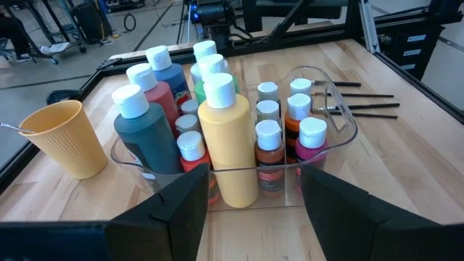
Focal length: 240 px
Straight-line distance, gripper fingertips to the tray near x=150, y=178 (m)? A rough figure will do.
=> 0.17
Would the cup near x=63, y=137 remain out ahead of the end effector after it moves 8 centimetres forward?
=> Yep.
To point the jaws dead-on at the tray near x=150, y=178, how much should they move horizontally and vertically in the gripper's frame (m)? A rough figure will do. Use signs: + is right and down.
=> (-0.10, 0.07)
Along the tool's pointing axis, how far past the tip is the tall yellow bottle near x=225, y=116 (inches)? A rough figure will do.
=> 4
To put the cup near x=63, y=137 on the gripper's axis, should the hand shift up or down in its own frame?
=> down
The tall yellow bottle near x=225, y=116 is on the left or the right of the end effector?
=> left
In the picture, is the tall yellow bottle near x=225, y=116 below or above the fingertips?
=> Above.
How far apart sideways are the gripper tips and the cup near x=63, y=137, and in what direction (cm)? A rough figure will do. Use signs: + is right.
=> -24
